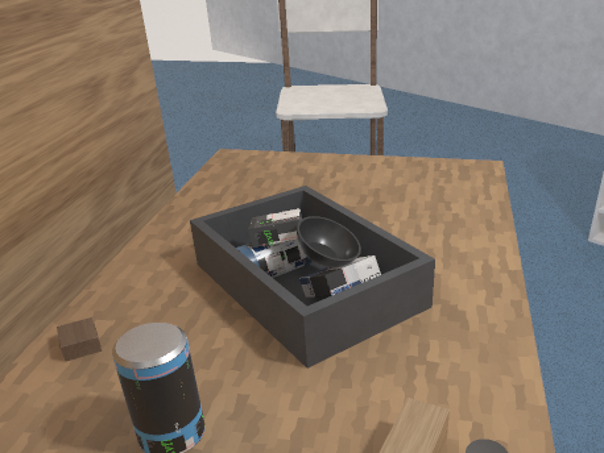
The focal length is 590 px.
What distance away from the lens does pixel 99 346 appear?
731mm

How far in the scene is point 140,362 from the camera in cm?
52.2

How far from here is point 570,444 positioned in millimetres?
1369

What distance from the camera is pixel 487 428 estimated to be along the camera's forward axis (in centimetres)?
57.6

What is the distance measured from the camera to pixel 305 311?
0.65m

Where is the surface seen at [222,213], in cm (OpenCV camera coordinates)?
(-11.5, -1.7, 88.7)

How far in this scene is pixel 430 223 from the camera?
0.99 m

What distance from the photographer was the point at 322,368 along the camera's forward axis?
67.9cm

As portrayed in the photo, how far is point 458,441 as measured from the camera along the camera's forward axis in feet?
1.85

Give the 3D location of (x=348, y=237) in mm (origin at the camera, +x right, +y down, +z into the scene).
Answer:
(65, 16, 811)

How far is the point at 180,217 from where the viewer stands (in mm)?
1056
